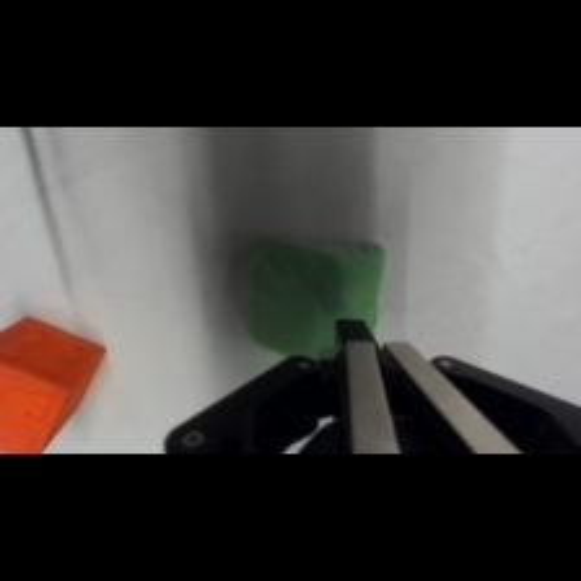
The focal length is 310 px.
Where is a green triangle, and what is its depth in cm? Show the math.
Pixel: (304, 291)
Endpoints: (247, 296), (377, 303)
Apparent span = √((377 - 247)² + (303 - 296)²) = 130 px
Physical span ≈ 8.7 cm
Depth = focal length · physical span / apparent span = 310 · 8.7 / 130 = 20.7 cm
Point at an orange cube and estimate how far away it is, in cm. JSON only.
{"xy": [40, 390], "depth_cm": 17.7}
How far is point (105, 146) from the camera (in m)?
0.194
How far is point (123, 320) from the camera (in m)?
0.221
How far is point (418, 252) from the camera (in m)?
0.242
